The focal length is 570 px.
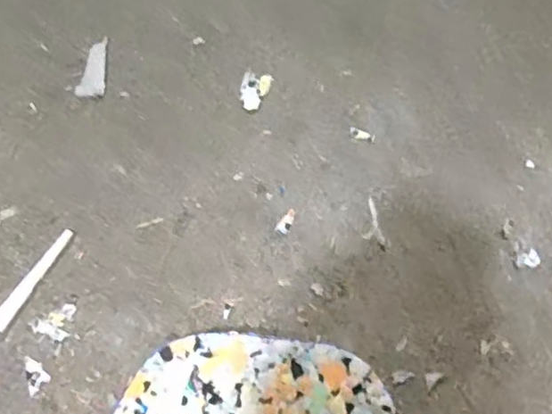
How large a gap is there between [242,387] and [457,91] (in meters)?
0.476

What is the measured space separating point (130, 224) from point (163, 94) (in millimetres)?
190

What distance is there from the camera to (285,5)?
2.681 feet

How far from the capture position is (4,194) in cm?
67.4

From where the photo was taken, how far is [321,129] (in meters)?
0.734

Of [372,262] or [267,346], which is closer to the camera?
[267,346]

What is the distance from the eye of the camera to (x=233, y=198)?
685 mm

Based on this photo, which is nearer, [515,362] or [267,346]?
[267,346]

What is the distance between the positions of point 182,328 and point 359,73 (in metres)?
0.402

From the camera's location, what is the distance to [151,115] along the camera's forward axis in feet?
2.405

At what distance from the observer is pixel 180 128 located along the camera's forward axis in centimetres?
72.3

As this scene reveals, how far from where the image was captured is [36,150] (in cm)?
70.7

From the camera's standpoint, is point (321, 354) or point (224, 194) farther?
point (224, 194)

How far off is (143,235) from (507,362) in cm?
42.3

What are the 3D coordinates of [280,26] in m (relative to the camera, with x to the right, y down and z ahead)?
(0.006, -0.251, 0.801)

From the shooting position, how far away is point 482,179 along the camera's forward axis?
2.328 ft

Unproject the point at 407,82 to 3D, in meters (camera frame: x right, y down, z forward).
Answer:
(0.172, -0.164, 0.759)

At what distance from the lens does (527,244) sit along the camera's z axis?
67.1 centimetres

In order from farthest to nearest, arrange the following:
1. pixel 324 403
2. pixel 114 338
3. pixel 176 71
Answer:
pixel 176 71, pixel 114 338, pixel 324 403

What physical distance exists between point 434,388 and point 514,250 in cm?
19.1

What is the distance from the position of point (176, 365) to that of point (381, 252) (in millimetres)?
266

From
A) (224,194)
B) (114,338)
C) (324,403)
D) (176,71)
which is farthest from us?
(176,71)

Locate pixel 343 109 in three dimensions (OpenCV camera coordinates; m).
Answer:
(0.088, -0.126, 0.745)
